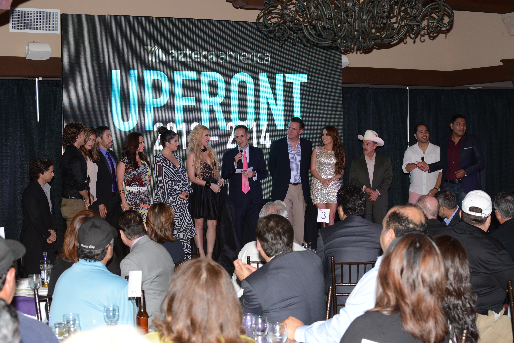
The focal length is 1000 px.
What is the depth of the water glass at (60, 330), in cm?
480.0
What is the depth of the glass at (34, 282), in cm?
630.2
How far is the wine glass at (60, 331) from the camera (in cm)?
480.0
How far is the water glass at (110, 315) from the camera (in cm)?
517.2
